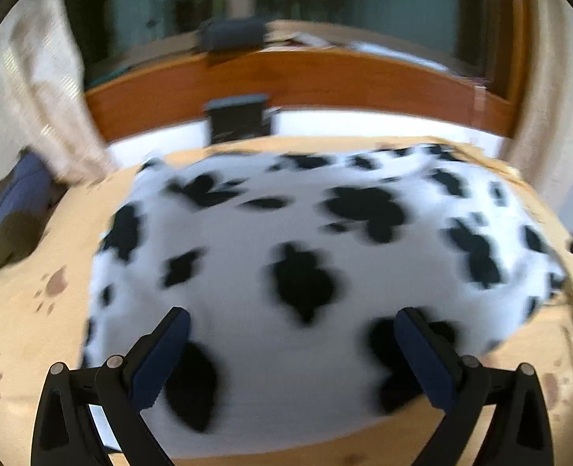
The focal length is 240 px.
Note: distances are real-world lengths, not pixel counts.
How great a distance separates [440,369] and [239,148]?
37.3 cm

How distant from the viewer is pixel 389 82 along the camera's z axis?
1.192ft

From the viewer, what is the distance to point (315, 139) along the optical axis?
15.50 inches

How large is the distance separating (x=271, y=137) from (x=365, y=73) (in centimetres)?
20.8

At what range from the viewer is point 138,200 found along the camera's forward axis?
0.216 meters

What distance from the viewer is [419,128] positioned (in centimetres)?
44.6

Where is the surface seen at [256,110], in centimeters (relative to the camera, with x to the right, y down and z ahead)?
(-4.9, -19.5, 35.4)

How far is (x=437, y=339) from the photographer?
0.076 m

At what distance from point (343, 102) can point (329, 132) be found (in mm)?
65

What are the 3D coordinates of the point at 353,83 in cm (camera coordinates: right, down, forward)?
(11.6, -26.4, 36.1)

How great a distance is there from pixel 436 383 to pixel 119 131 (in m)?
0.507

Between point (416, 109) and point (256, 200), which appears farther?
point (416, 109)

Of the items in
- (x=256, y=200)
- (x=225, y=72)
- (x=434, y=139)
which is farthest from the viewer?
(x=434, y=139)

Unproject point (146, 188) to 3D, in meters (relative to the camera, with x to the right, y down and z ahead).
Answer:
(-0.150, -0.048, 0.229)

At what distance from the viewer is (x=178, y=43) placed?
12.99 inches

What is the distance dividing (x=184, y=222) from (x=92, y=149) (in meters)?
0.310

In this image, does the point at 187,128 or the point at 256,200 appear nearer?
the point at 256,200

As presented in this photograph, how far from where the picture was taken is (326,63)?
32.9cm

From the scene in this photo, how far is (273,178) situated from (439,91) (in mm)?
432

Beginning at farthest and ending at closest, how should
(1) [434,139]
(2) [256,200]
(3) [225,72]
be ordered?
(1) [434,139]
(3) [225,72]
(2) [256,200]

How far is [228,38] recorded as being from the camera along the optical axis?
260mm

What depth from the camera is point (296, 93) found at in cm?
36.4

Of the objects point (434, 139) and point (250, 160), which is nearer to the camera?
point (250, 160)
